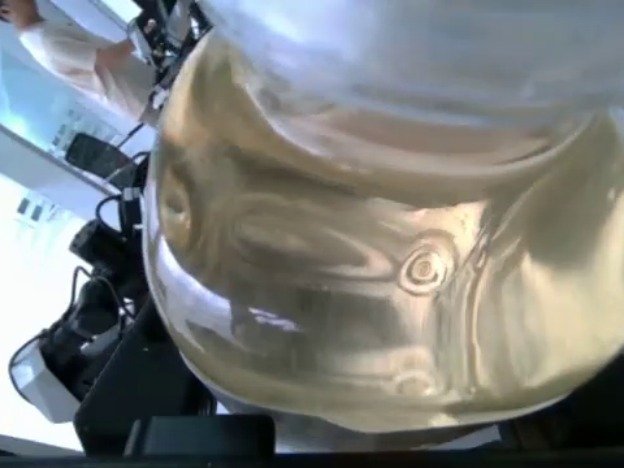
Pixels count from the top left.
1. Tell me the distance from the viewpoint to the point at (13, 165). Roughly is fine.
2479 millimeters.
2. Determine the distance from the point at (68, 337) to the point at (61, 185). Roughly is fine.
2401 millimeters.
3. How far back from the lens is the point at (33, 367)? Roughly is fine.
630 millimeters.
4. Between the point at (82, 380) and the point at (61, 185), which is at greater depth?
The point at (61, 185).
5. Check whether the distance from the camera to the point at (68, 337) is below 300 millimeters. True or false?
False.
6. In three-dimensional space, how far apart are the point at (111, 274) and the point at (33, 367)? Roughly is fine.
194 millimeters.
